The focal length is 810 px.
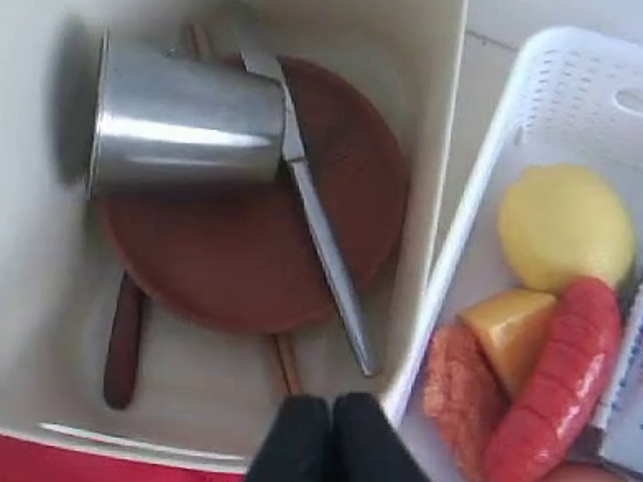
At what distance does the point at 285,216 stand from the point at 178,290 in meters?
0.064

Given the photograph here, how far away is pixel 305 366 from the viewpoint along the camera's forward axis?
395 mm

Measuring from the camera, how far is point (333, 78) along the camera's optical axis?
0.421m

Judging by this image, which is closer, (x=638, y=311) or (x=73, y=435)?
(x=73, y=435)

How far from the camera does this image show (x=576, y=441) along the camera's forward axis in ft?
1.129

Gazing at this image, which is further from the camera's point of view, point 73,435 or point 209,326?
point 209,326

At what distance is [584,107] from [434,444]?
6.71 inches

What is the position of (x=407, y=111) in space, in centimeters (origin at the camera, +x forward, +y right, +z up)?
(42.5, 4.5, 6.8)

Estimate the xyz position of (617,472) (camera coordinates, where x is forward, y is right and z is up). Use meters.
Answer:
(0.340, 0.123, -0.096)

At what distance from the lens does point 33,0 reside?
0.332m

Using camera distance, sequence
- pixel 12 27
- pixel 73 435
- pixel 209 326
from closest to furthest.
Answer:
1. pixel 73 435
2. pixel 12 27
3. pixel 209 326

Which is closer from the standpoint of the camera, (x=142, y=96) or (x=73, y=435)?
(x=73, y=435)

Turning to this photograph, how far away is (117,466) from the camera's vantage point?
15.17 inches

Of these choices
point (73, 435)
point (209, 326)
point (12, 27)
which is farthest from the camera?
point (209, 326)

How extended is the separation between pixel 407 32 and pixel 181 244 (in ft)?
0.492

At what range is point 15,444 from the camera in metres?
0.392

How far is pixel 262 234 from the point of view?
397 millimetres

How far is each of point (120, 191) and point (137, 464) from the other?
0.423ft

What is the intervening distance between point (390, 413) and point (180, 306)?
0.401 ft

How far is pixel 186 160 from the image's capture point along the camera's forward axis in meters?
0.360

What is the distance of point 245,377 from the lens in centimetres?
39.7

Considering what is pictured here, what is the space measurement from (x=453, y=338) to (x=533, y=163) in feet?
0.344

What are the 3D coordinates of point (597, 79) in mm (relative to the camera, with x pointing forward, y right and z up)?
(359, 122, 71)
